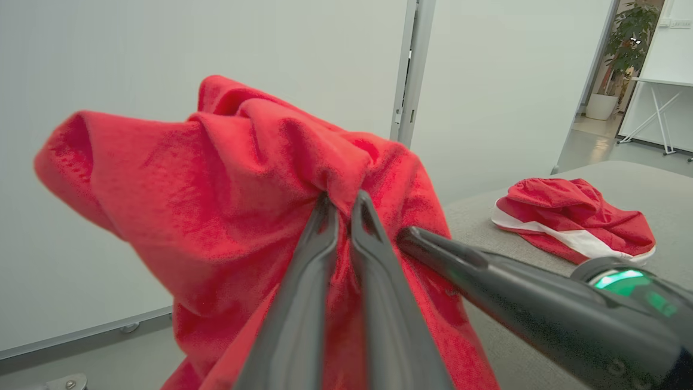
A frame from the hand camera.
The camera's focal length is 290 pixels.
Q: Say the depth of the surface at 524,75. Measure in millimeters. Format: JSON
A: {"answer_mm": 977}
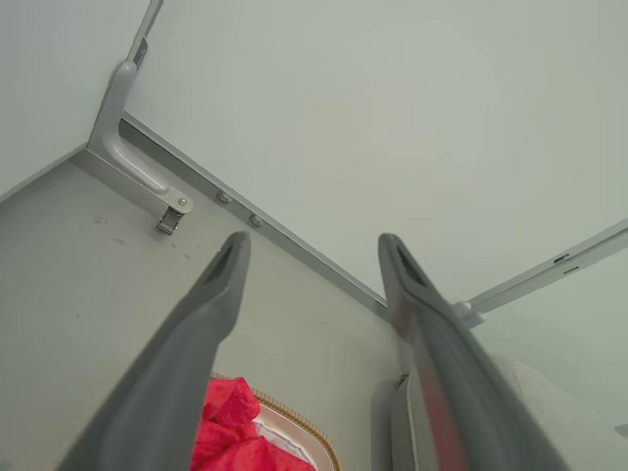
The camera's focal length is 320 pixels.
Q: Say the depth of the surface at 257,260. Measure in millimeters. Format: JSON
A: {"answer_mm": 771}
